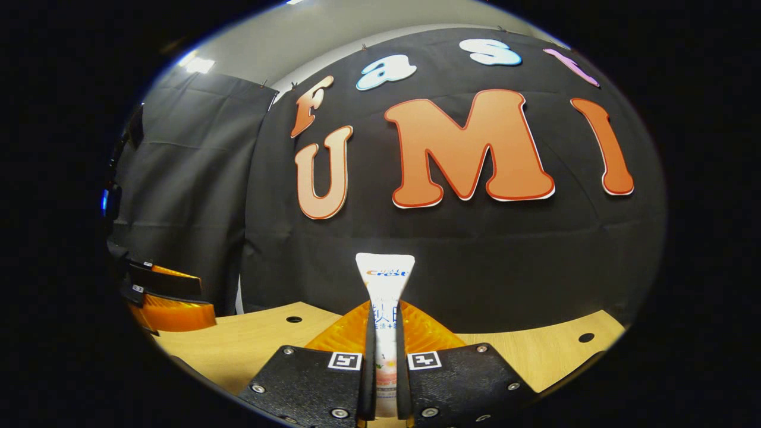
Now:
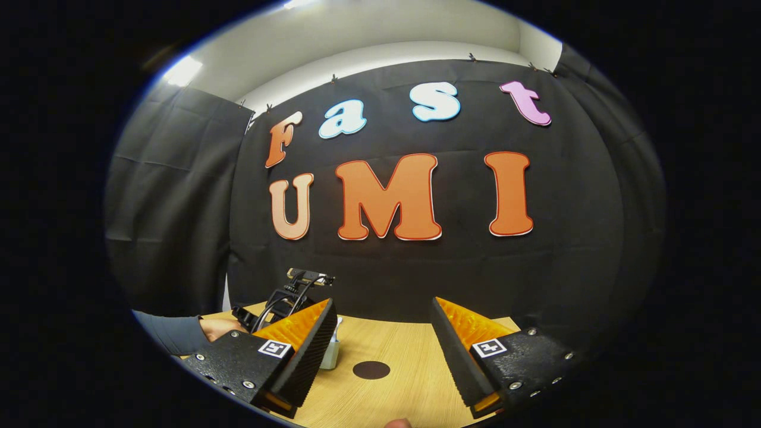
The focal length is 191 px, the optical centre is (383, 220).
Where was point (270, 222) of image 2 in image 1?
[295, 201]
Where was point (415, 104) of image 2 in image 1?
[470, 52]
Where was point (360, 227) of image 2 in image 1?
[429, 187]
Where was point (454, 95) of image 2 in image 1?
[507, 48]
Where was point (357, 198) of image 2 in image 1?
[421, 144]
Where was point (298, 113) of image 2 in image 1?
[329, 77]
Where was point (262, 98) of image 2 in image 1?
[287, 80]
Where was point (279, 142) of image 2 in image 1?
[307, 108]
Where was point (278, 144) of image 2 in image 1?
[306, 110]
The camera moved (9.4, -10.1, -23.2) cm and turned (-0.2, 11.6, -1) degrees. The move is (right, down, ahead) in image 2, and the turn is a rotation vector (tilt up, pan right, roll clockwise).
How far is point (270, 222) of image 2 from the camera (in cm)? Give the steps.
Match in image 1: (295, 201)
Lens distortion: too large to triangulate
Depth ≈ 77.9 cm
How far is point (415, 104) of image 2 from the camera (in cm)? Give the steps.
Match in image 1: (470, 52)
Lens distortion: too large to triangulate
Depth ≈ 56.9 cm
